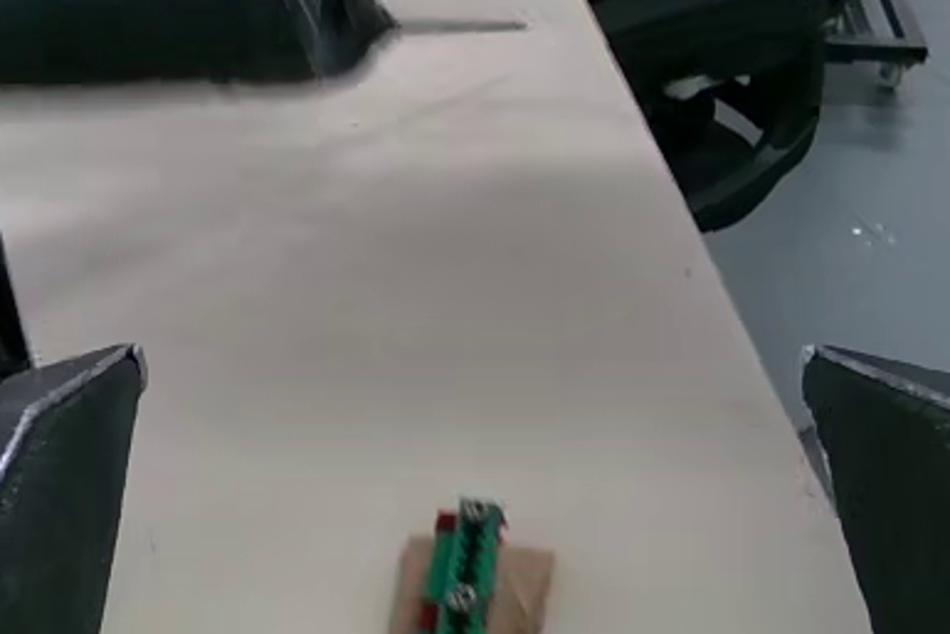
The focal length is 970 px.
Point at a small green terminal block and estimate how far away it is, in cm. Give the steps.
Location: (455, 610)
Opposite edges: (421, 624), (485, 632)
Span in the image = √((485 - 421)² + (632 - 624)²) = 64 px
Real span ≈ 1.2 cm
Distance = focal length × real span / span in the image = 970 × 1.2 / 64 = 18.2 cm
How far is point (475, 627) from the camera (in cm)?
17.4
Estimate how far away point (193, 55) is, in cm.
24.7
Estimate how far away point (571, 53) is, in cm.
40.4
